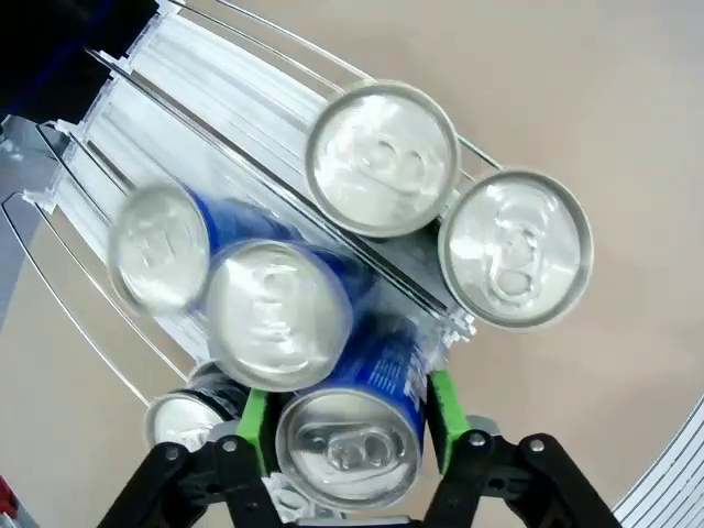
Need depth of the blue drink can seen at column 350, row 450 from the camera. Measure in cm. Answer in JSON. -> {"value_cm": 11.2}
Which is the closer of the two, point column 223, row 464 or point column 285, row 443? Answer in JSON. -> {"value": "point column 223, row 464"}
Range to point column 591, row 282, in cm? Answer in JSON. -> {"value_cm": 24.6}
What distance separates point column 361, row 97 from the camera, in cm? Answer in JSON. -> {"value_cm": 12.6}
Which is nearer in depth, point column 567, row 287 or point column 629, row 349? Answer in JSON. -> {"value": "point column 567, row 287"}
How far does the camera sit from point column 299, row 383, in cm? Answer in JSON. -> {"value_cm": 13.0}
The blue drink can seen at column 350, row 450 from point column 361, row 97, distance, in cm? Answer in JSON. -> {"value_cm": 11.5}
